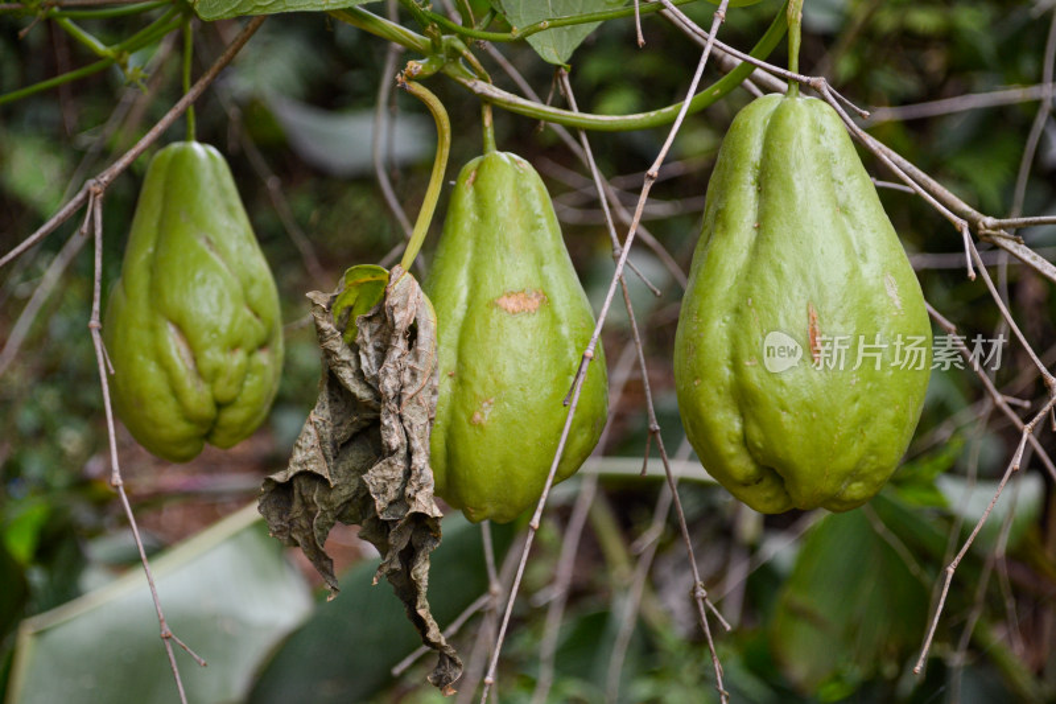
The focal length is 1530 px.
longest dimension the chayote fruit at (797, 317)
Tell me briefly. From one end to the other, the chayote fruit at (797, 317) is roughly 5.3 inches.
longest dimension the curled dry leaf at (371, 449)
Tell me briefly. From one end to the other, the curled dry leaf at (371, 449) is roughly 5.6 inches.
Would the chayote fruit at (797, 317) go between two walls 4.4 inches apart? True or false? True.
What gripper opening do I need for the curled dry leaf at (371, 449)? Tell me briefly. The curled dry leaf at (371, 449) is approximately 2.2 inches in width.
